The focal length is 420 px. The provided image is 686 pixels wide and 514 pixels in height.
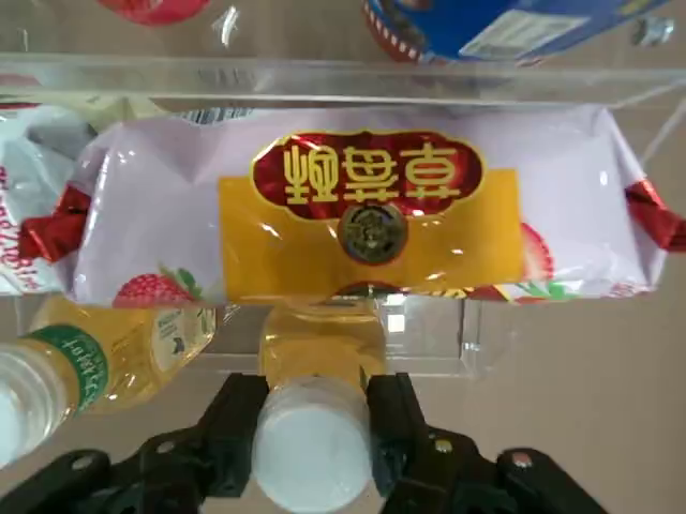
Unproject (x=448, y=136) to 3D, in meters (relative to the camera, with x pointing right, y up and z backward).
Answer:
(0.028, 0.035, -0.115)

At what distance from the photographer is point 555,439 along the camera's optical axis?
312mm

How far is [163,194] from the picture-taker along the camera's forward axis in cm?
11.0

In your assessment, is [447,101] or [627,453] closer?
[447,101]

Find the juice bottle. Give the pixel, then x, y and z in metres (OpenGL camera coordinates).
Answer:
[319,403], at (-0.007, -0.038, -0.112)

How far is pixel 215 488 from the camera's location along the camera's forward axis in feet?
0.346

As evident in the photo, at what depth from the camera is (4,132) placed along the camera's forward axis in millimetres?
119

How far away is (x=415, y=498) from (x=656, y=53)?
329 mm

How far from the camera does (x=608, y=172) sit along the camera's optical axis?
11.6 centimetres

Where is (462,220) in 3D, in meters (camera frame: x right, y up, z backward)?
(0.031, 0.011, -0.111)

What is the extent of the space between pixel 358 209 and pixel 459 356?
0.222 meters

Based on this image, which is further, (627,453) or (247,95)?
(627,453)

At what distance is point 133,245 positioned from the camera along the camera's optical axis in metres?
0.111

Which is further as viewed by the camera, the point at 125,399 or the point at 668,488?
the point at 668,488

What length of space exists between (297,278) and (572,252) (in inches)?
2.98

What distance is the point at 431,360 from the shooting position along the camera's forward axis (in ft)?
0.992

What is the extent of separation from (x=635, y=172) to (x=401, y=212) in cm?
7.1

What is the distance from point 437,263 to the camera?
0.370 ft
